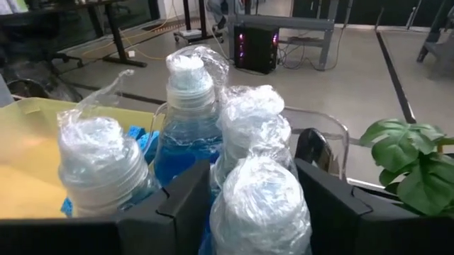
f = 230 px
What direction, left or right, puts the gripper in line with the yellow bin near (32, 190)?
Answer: left
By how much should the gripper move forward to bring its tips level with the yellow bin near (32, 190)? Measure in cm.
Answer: 13.6
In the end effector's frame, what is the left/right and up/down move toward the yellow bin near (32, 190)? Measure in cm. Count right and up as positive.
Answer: (-25.4, -11.4)
